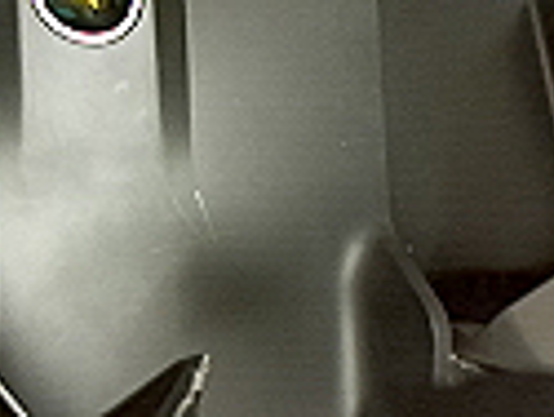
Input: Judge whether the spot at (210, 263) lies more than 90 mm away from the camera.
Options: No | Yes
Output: Yes
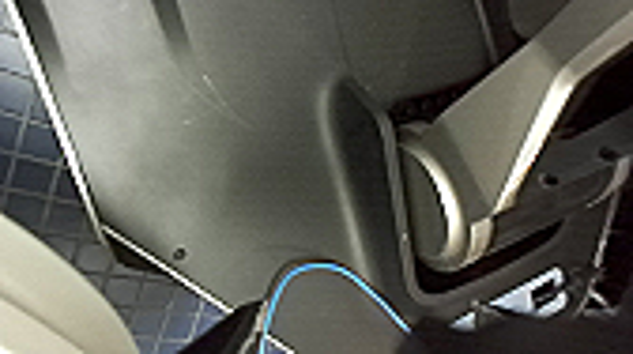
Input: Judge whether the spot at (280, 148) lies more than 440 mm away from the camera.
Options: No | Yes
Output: No
